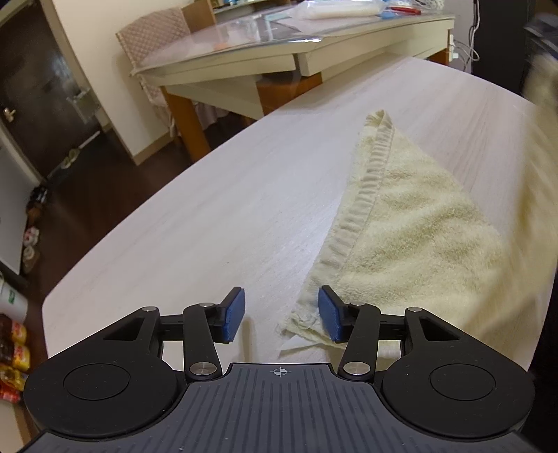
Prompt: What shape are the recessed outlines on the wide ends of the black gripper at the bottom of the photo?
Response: Oval

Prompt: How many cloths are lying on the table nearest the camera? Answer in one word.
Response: One

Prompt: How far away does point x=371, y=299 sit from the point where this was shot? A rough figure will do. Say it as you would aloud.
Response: One hundred forty-nine millimetres

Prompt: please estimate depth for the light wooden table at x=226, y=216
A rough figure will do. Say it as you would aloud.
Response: Two hundred thirty-nine millimetres

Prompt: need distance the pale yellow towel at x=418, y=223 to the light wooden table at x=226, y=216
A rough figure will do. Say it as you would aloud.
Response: One hundred sixty-six millimetres

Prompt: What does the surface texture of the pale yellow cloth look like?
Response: Fuzzy, like terry cloth

